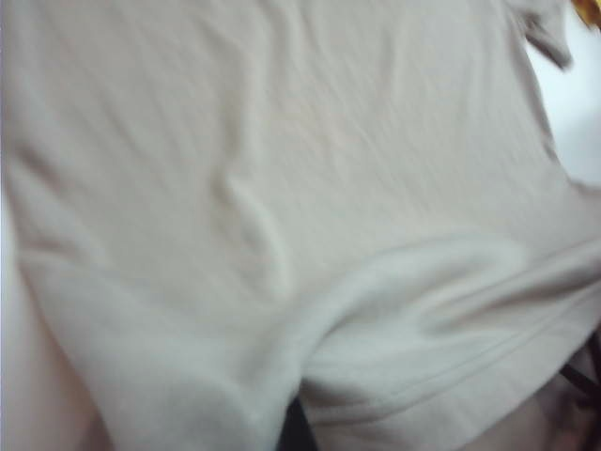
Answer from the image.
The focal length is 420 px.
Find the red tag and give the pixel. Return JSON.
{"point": null}
What's the camera's distance to the point at [580, 158], in metres? Return JSON.
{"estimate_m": 0.527}
If I'm looking through this camera, how far away is the stitched hem at pixel [451, 367], in metres? Return JSON.
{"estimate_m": 0.280}
Are the camera and the point at [285, 170] separated by more than 0.2 metres? Return JSON.
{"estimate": true}
